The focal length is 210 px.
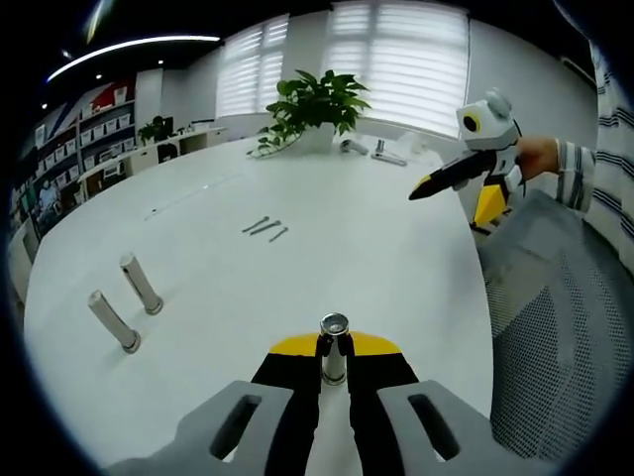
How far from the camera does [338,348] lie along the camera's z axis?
10.4 cm

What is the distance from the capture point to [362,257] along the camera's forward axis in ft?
0.86

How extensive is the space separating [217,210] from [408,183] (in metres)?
0.49

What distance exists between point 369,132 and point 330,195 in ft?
7.04

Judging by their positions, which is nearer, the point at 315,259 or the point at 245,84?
the point at 315,259

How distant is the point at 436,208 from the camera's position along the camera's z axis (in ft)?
1.40

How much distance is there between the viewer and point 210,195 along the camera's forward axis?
1.254 feet

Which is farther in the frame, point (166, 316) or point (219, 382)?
point (166, 316)

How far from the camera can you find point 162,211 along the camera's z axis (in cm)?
31.6

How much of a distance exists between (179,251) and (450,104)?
252.6 cm

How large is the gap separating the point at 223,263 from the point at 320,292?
0.12 m

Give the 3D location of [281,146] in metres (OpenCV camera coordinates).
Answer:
(-0.197, -0.377, 0.748)

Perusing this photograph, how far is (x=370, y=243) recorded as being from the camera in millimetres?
288

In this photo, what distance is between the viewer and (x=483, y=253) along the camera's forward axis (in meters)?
0.29

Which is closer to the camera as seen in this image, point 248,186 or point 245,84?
point 248,186

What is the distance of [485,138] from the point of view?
0.18 meters

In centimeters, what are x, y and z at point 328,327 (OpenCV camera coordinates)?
(-0.2, 4.5, 10.4)
